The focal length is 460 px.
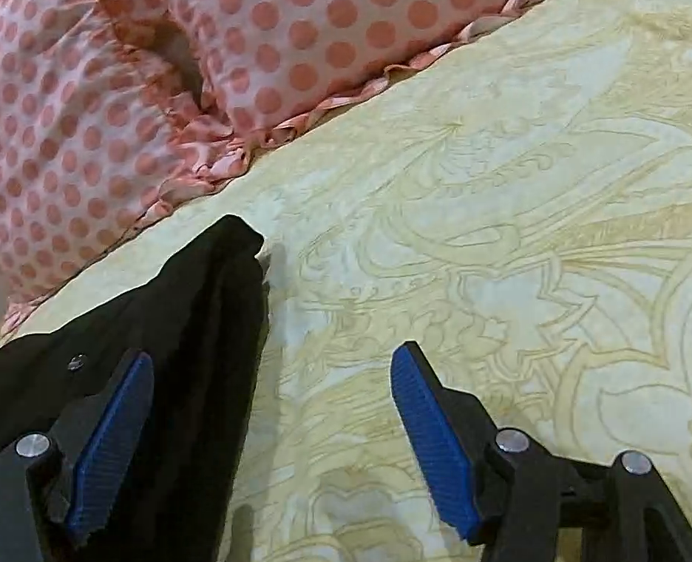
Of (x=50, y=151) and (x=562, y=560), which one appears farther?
(x=50, y=151)

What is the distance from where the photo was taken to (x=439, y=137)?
27.2cm

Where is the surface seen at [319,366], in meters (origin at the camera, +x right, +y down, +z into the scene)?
(-0.011, 0.036, 0.190)

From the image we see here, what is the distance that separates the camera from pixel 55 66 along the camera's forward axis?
44.1cm

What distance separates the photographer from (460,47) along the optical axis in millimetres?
374

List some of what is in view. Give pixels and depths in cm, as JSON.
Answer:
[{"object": "yellow bedspread", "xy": [531, 273], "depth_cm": 16.2}]

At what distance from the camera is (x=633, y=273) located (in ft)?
0.437

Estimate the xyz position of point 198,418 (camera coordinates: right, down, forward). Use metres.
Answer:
(-0.054, 0.053, 0.160)

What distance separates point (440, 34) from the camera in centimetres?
38.5

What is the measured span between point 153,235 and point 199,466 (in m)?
0.377

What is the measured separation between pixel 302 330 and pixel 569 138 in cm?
16.2

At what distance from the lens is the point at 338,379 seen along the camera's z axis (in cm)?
17.8

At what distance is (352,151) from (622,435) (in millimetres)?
277

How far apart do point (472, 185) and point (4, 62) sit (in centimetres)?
60.7

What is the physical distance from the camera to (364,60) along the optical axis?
16.03 inches

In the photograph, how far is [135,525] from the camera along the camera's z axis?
0.117 metres

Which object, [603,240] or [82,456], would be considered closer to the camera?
[82,456]
